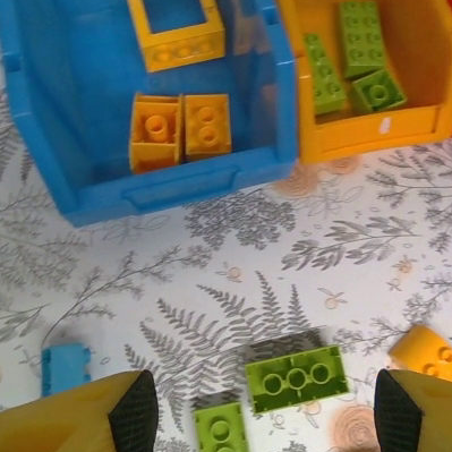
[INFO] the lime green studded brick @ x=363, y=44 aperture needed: 3.2 cm
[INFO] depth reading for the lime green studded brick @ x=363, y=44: 35.9 cm
